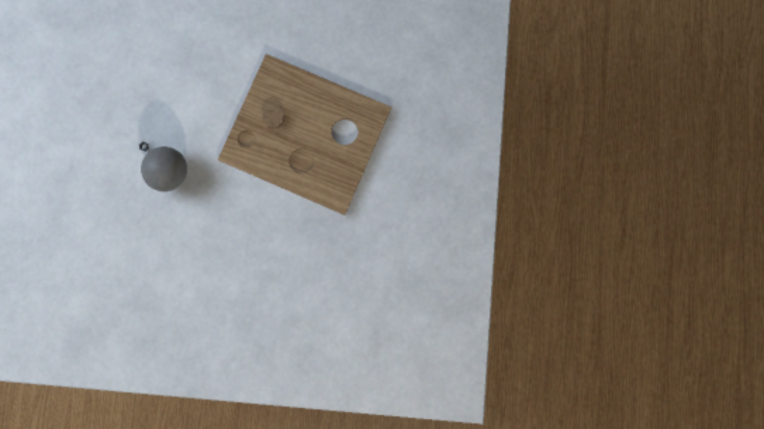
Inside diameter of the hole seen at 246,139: 0.027 meters
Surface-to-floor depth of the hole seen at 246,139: 0.006 meters
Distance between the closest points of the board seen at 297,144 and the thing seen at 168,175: 0.045 meters
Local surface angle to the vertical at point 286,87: 90 degrees
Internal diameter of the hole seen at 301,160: 0.039 meters
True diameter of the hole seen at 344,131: 0.041 meters
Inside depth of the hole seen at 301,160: 0.005 meters
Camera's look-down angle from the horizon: 86 degrees
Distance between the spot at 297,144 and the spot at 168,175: 0.195 meters
